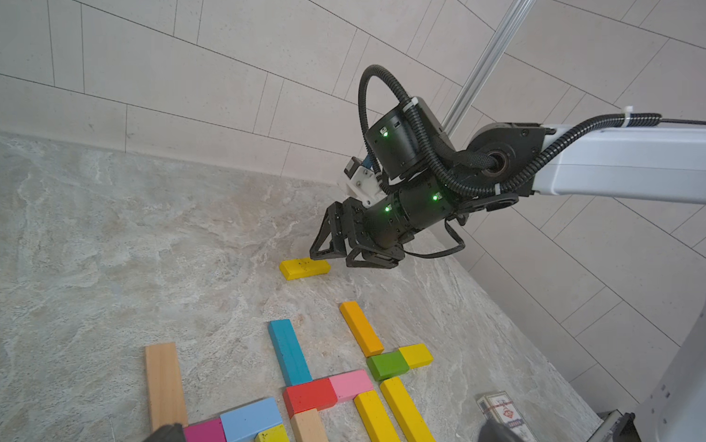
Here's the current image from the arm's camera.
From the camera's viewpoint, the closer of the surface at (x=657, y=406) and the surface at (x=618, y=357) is the surface at (x=657, y=406).
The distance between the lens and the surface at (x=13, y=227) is 33.9 centimetres.
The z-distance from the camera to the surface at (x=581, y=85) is 76.0 centimetres.
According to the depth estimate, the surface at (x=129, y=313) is 32.4 centimetres from the camera.
